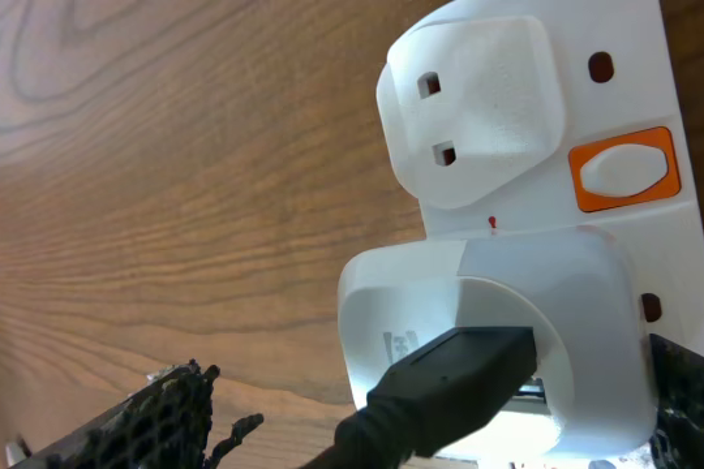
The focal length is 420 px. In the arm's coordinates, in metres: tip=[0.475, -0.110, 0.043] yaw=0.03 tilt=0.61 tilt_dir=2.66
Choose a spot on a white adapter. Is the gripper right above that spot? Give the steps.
White adapter: at (528, 98)
Spot straight below the gripper: (493, 313)
Offset right in the image: about 0.018 m
Offset up in the image: about 0.064 m
Image right, in the arm's axes = (cos(yaw), sin(yaw)) = (cos(0.03), sin(0.03)) = (1.000, 0.030)
Image up, in the arm's axes = (-sin(yaw), cos(yaw)) = (-0.030, 1.000)
Move = offset right * image right + offset up * image up = 0.018 * (1.000, 0.030) + 0.064 * (-0.030, 1.000) = (0.016, 0.065) m
New position = tip + move = (0.475, -0.110) + (0.016, 0.065) = (0.491, -0.045) m
Length of the move = sqrt(0.016^2 + 0.065^2) = 0.067 m
Lined up (within 0.02 m)? 0.067 >= 0.02, so no
